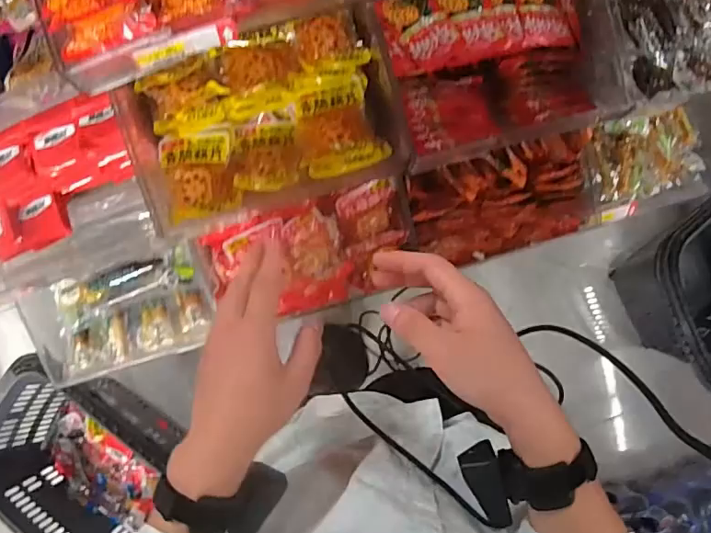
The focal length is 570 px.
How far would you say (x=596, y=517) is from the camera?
1.201 ft

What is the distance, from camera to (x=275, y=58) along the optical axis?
0.638 metres

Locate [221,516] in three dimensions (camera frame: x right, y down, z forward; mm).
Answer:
(-98, 186, 383)

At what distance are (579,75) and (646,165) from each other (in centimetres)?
22.3

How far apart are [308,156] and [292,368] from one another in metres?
0.348

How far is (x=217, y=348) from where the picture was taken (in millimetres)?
412

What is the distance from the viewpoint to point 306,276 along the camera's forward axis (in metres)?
0.790

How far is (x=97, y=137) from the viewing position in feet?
2.098

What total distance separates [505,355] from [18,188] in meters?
0.628

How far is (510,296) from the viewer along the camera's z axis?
1493 millimetres

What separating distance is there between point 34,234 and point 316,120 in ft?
1.352

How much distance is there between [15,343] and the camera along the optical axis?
1517 millimetres

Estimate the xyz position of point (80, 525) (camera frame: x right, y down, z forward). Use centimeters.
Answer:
(-63.0, 59.9, 110.0)

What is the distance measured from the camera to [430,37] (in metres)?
0.652

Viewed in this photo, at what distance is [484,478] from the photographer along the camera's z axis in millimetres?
397

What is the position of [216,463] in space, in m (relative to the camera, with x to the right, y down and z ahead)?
(-0.098, 0.140, 0.375)
